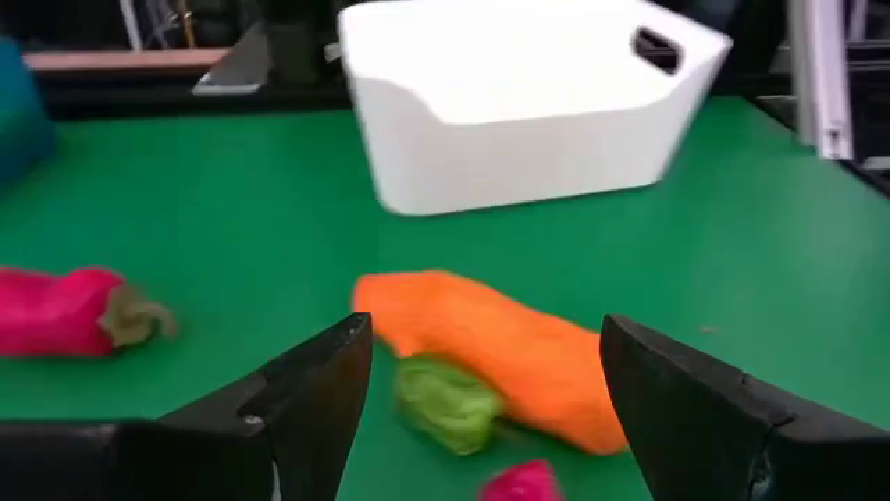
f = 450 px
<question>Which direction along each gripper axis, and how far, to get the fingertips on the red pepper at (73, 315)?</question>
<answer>6.0 inches left, 0.9 inches down and 2.0 inches forward</answer>
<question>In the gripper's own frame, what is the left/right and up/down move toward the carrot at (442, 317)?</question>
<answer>0.5 inches left and 0.9 inches down</answer>
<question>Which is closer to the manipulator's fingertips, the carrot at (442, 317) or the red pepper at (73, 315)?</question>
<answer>The carrot</answer>
